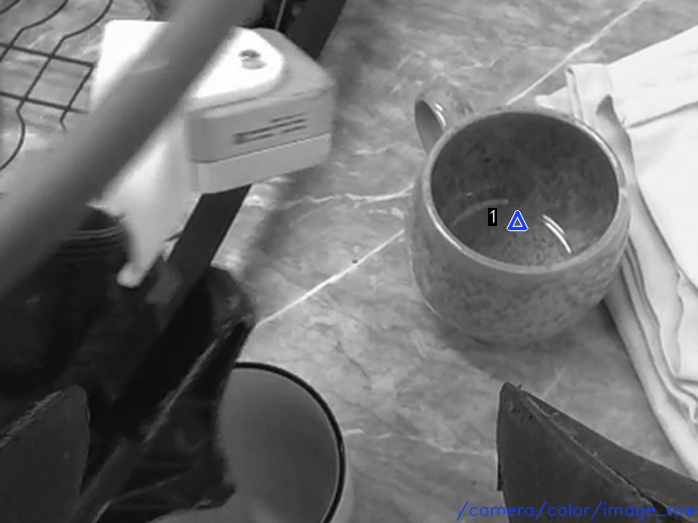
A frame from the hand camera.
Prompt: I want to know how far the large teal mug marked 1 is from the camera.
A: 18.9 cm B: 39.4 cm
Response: B

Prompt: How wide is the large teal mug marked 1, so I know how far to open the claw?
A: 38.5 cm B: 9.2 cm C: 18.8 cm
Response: B

